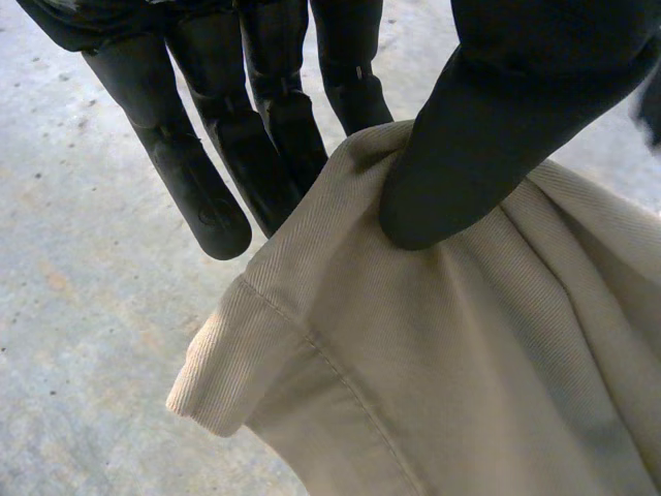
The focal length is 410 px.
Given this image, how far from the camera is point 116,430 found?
1.835 ft

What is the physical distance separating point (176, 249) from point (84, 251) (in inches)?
5.28

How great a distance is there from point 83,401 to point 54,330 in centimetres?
11.1

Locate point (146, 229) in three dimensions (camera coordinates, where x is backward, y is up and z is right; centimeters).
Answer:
(-62.2, 3.3, -28.5)

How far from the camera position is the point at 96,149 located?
0.639m

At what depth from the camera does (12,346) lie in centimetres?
56.7

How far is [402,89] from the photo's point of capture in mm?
726

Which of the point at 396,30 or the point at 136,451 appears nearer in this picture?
the point at 136,451

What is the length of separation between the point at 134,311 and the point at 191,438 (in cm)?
20.0

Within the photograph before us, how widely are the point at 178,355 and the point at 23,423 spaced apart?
21.7 centimetres

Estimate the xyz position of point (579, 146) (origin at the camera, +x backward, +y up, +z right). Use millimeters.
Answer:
(-745, 195, 460)

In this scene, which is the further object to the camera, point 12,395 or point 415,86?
point 415,86

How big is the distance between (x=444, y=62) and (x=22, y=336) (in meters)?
0.824

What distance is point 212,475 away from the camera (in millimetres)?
561

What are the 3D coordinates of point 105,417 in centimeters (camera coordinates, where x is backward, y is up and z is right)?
(-56.1, -23.3, -31.5)

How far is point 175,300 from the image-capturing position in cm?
60.5

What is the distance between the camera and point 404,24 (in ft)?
2.482

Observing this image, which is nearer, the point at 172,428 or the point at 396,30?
the point at 172,428

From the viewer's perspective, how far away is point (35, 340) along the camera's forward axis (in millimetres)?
572

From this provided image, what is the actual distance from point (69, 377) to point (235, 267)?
0.908ft

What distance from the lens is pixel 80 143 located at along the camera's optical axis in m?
0.638
